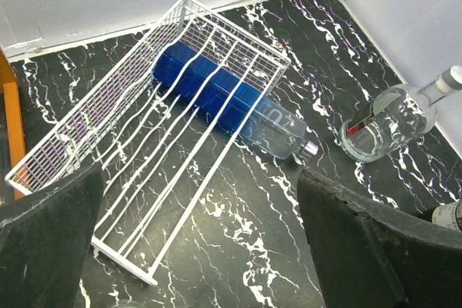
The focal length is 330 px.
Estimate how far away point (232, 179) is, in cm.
56.2
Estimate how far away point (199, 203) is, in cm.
53.4
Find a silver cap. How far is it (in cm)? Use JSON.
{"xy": [457, 76], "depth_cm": 43.6}
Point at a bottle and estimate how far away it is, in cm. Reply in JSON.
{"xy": [396, 118], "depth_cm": 51.0}
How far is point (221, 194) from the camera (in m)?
0.546
